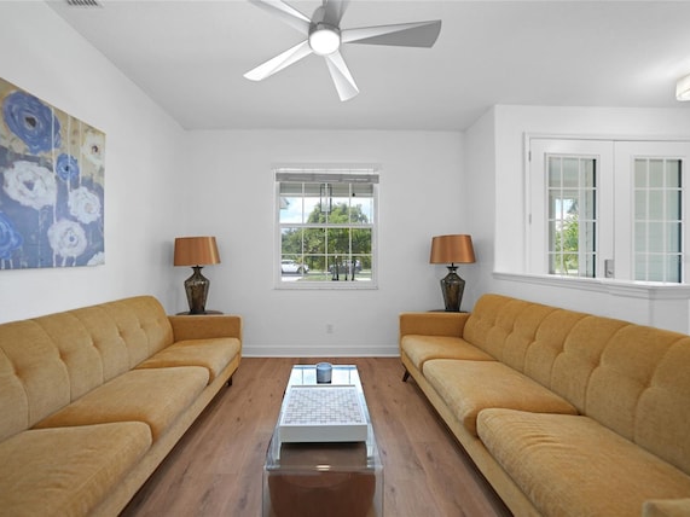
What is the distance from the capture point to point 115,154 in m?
2.77

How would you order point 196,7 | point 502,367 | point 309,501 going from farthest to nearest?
point 502,367
point 196,7
point 309,501

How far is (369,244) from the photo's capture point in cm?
441

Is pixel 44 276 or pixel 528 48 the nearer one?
pixel 44 276

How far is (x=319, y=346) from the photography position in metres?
4.24

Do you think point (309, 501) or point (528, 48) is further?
point (528, 48)

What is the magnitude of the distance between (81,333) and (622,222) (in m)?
4.83

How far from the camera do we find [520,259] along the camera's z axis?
3.68 meters

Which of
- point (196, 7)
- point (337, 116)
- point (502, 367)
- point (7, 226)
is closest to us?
point (7, 226)

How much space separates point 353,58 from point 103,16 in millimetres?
1694

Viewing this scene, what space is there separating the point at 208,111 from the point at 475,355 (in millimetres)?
3489

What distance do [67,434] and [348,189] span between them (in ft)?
11.7

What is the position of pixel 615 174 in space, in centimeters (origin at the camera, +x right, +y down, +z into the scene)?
(280, -87, 378)

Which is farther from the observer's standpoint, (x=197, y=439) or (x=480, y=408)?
(x=197, y=439)

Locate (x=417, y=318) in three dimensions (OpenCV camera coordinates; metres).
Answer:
(0.70, 0.59, 3.47)

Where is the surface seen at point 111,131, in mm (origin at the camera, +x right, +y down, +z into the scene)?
(-1873, -1021, 2722)

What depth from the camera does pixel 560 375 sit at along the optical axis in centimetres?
206

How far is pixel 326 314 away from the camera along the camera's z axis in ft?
14.0

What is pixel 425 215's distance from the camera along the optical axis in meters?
4.34

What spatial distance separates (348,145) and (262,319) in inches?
92.5

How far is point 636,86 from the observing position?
3315 mm

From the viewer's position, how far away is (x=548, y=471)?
129cm

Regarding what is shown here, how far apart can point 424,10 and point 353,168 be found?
84.7 inches
